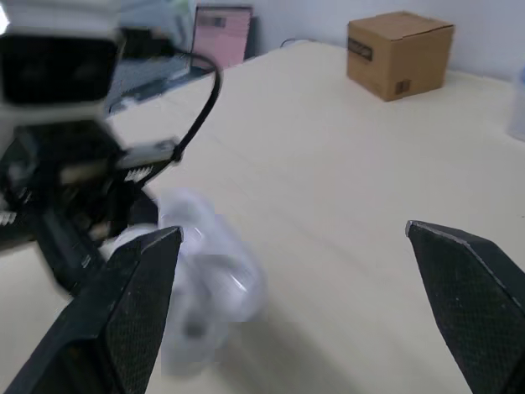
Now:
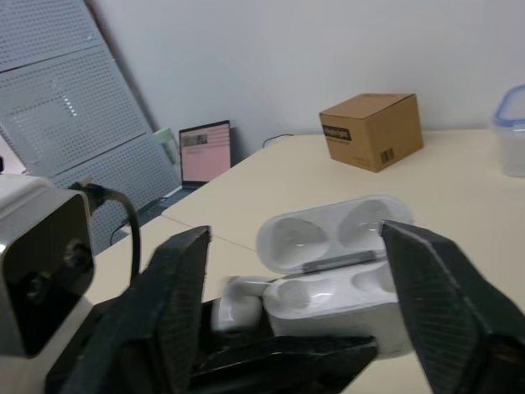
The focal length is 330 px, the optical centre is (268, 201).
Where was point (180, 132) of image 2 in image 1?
[198, 8]
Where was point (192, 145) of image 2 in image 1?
[207, 27]
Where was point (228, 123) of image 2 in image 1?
[251, 9]
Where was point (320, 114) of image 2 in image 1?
[349, 24]
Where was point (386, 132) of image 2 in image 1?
[409, 61]
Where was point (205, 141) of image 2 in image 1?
[223, 25]
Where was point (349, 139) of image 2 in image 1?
[370, 59]
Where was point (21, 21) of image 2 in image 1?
out of view
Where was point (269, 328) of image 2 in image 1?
moved
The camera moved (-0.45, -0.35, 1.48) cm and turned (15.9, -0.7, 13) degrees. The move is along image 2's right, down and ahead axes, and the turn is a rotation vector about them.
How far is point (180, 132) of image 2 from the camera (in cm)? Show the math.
Same point in image 1: (198, 8)
Lens distortion: small
Corrected for the turn = (198, 8) rotated by (-15.9, 0.7, -13) degrees = (182, 133)
Disparity in x = 182 − 180 = 2 px, too small to triangulate
Depth by eye ≈ 122.8 cm
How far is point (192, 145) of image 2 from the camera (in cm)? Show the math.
Same point in image 1: (207, 27)
Lens distortion: small
Corrected for the turn = (207, 27) rotated by (-15.9, 0.7, -13) degrees = (192, 146)
Disparity in y = 146 − 145 = 1 px, too small to triangulate
Depth by eye ≈ 118.1 cm
